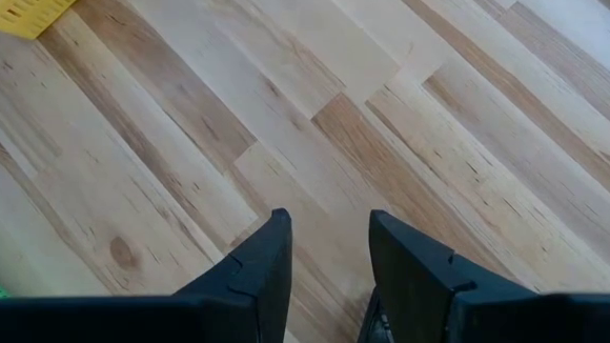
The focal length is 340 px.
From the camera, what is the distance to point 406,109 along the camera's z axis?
0.958 ft

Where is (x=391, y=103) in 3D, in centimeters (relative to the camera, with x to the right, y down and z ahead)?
(7.5, -5.9, 29.3)

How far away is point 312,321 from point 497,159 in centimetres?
20.4

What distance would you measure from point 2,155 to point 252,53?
0.250 m

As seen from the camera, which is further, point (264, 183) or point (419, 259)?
point (264, 183)

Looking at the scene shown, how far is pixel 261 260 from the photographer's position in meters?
0.070

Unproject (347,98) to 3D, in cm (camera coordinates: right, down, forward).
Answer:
(3.7, -6.4, 29.6)

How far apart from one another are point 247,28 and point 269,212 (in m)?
0.166

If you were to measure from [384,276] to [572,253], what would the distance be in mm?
266

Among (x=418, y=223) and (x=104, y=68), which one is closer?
(x=418, y=223)

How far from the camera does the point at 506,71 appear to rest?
0.949 ft

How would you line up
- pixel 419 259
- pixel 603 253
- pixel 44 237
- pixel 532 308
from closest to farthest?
pixel 532 308
pixel 419 259
pixel 603 253
pixel 44 237

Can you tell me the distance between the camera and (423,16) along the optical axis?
0.298 metres

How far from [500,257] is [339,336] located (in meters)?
0.145

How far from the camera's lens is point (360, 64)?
0.298 metres

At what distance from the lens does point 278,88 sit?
30.1cm

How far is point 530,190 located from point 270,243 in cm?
27.9

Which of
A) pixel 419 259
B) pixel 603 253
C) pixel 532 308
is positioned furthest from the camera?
pixel 603 253

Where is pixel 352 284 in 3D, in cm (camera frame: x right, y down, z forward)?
(3.9, 9.3, 28.2)

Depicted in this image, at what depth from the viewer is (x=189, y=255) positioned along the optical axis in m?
0.292

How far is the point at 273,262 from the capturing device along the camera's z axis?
0.229ft

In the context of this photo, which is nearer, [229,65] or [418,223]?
[418,223]

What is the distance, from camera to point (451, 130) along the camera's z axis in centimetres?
28.8
